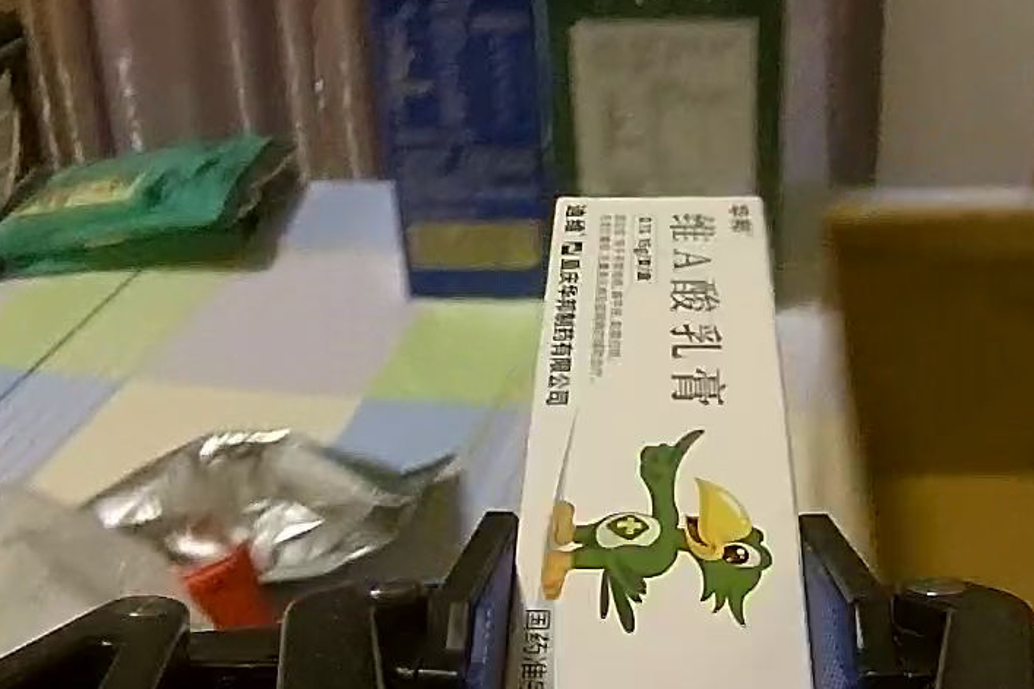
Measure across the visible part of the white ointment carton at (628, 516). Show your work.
True size ≈ 3.4 cm
Endpoints: (516, 519), (797, 513)
Size in the image = √((797 − 516)² + (519 − 513)²) = 281 px
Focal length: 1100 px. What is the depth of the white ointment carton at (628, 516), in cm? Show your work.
Distance from the camera = focal length × true size / size in the image = 1100 × 3.4 / 281 = 13.3 cm
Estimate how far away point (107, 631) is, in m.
0.08
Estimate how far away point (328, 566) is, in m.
0.40
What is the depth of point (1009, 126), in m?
0.84
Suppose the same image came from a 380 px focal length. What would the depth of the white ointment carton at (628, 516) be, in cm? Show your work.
Distance from the camera = focal length × true size / size in the image = 380 × 3.4 / 281 = 4.6 cm
